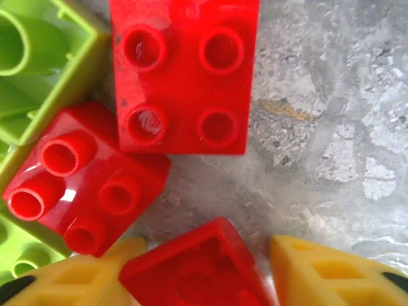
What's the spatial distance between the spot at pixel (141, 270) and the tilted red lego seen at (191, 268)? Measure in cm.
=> 1.4 cm
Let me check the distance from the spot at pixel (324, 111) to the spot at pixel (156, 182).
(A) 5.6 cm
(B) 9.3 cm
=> (A) 5.6 cm
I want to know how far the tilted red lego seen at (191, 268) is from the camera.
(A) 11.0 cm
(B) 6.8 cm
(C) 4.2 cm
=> (B) 6.8 cm
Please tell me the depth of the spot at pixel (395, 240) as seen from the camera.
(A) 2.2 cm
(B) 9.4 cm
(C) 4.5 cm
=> (B) 9.4 cm
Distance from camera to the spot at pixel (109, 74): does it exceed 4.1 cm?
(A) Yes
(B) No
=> (A) Yes
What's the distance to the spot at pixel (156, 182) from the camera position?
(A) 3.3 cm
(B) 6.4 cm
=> (B) 6.4 cm
